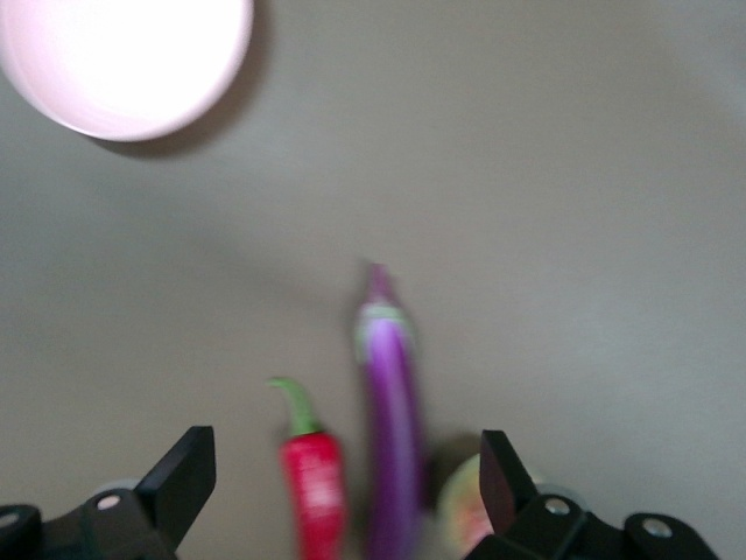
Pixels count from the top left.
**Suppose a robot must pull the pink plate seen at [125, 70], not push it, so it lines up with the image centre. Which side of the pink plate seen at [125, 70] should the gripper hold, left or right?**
right

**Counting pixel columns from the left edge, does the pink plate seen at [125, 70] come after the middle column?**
no

